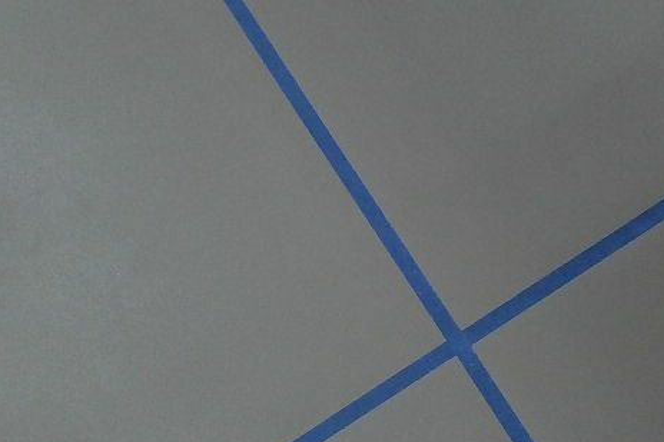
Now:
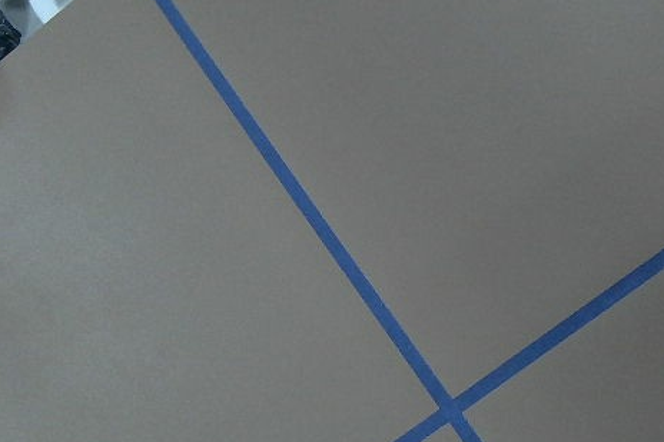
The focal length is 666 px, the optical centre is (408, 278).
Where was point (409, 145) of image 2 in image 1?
[426, 46]
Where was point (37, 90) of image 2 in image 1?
out of view
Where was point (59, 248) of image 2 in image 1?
[22, 148]
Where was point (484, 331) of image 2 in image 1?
[500, 257]
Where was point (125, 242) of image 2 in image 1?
[98, 144]
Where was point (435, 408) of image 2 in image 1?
[442, 340]
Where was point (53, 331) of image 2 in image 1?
[14, 241]
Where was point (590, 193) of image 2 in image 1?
[625, 109]
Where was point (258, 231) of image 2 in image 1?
[250, 136]
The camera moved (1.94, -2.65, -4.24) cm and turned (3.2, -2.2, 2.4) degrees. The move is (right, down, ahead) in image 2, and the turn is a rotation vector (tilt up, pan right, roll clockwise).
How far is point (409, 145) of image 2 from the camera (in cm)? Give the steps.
Same point in image 1: (426, 46)
Lens distortion: small
Corrected for the turn = (426, 46) rotated by (-3.2, 2.2, -2.4) degrees = (442, 86)
Parallax in y = 86 - 145 = -59 px
Pixels from centre = 86 - 278 = -192 px
Depth = (focal length × move down - pixels from centre × move ahead) / parallax = (666 × (-2.65) - (-192) × (-4.24)) / (-59) = (-1764.9 - 814.08) / (-59) = -2578.98 / (-59) = 43.7 cm
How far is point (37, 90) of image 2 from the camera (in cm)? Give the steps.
Same point in image 1: out of view, so can't triangulate
Estimated depth ≈ 48.4 cm
